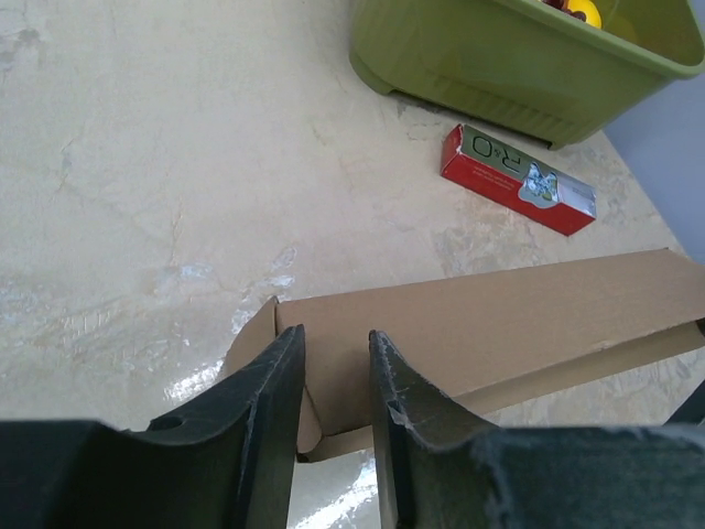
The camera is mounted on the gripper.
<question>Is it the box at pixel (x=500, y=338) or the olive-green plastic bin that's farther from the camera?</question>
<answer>The olive-green plastic bin.</answer>
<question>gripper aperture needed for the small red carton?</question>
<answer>Roughly 5.9 cm.</answer>
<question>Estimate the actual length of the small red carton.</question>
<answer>Roughly 19.3 cm.</answer>
